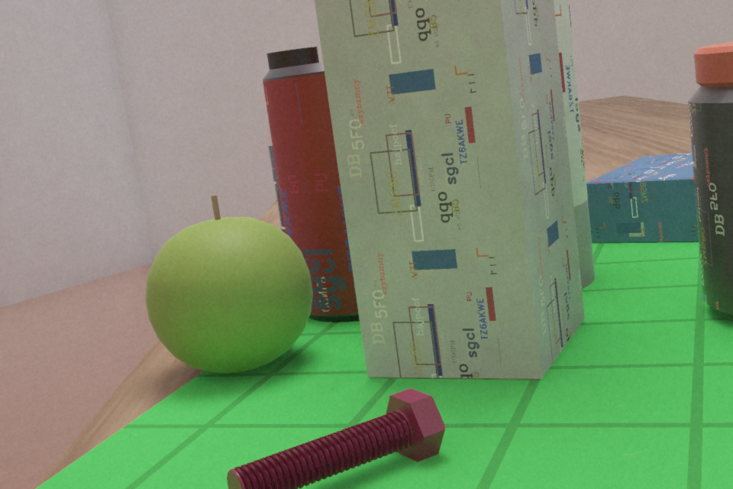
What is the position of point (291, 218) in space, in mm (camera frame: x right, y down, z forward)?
(-36, -13, 467)

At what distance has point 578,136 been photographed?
1.520 feet

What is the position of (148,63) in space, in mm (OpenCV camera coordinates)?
(-953, -789, 4272)

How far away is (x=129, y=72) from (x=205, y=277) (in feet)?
13.750

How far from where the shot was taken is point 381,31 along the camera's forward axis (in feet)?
1.128

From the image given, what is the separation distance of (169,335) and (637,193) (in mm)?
284

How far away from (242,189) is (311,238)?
363.7 cm

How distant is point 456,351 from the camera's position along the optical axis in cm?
35.9

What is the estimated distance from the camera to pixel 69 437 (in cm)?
232.2

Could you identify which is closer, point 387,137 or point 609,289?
point 387,137

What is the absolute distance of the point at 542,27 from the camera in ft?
1.224

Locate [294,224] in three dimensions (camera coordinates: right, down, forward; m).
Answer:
(-0.034, -0.010, 0.466)

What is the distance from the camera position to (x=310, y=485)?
287mm

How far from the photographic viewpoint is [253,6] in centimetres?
377.8

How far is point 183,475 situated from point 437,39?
0.167m

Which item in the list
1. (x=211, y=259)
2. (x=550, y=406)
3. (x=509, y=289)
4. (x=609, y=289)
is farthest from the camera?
(x=609, y=289)

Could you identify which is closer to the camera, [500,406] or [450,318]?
[500,406]

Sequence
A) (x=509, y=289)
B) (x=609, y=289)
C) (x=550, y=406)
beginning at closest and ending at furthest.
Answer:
(x=550, y=406), (x=509, y=289), (x=609, y=289)

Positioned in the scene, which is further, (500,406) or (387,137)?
(387,137)

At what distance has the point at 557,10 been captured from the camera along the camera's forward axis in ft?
1.461

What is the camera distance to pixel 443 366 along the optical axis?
0.363 m

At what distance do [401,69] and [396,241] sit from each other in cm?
6.2
